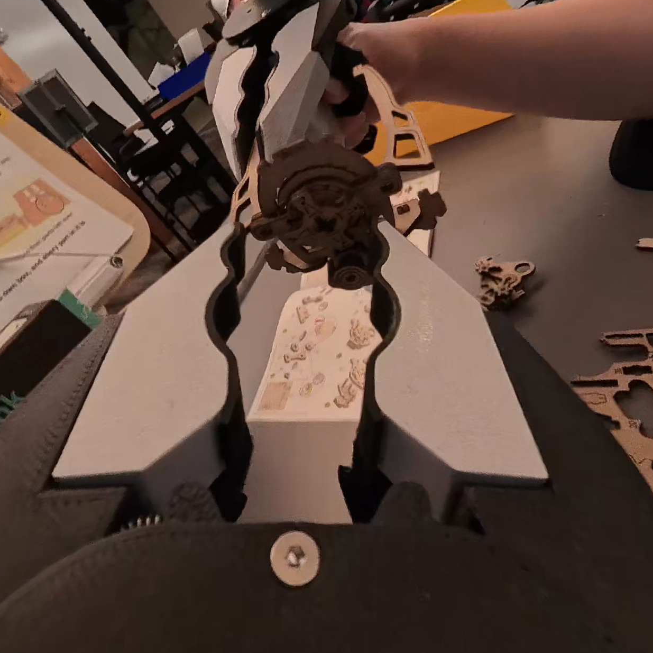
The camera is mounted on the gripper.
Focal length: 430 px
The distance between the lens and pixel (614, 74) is 270 mm.
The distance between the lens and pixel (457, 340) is 89 mm.
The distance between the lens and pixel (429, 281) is 103 mm.
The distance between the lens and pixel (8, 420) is 72 mm.
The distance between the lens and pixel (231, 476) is 329 mm.
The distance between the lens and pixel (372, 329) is 352 mm.
